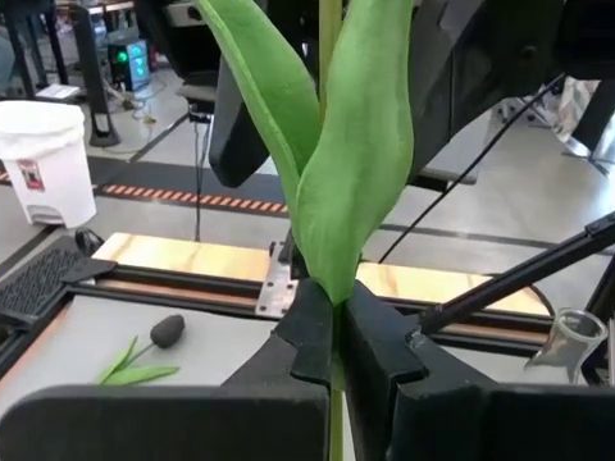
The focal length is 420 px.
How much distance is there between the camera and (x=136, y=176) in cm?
282.9

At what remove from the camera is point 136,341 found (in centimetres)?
53.7

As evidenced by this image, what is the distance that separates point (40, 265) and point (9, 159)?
126.5cm

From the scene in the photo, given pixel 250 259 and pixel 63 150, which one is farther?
pixel 63 150

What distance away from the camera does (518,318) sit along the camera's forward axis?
595 millimetres

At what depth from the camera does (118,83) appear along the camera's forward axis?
14.189 feet

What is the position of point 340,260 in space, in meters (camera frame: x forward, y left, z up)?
(0.091, -0.007, -0.007)

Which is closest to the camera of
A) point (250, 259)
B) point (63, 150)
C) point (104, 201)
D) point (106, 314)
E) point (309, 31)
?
point (309, 31)

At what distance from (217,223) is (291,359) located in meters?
2.351

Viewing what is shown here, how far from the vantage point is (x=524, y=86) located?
0.417 ft

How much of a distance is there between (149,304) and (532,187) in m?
3.062

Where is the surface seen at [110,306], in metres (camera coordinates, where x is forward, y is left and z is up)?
(0.584, 0.283, -0.109)

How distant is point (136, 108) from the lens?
397.7 centimetres

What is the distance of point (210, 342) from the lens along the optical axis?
21.32 inches

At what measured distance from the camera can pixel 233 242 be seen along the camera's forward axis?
2207 millimetres

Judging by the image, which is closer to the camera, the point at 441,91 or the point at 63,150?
the point at 441,91

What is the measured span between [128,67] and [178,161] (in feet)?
6.325
